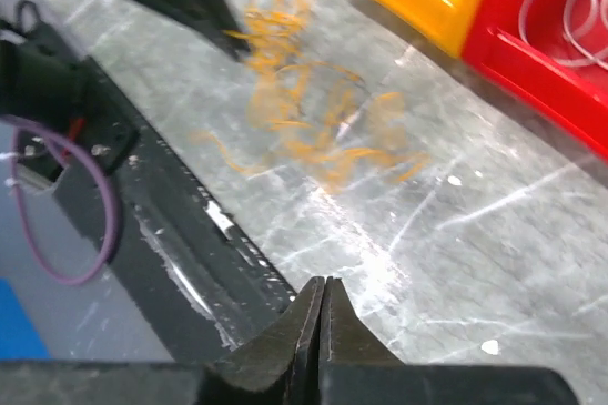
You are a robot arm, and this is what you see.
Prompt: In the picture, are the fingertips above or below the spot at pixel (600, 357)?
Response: above

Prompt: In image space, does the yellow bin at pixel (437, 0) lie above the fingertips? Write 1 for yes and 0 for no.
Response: 1

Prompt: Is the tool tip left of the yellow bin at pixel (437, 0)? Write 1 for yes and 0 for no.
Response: 1

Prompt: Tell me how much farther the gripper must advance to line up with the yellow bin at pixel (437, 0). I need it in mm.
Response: 180

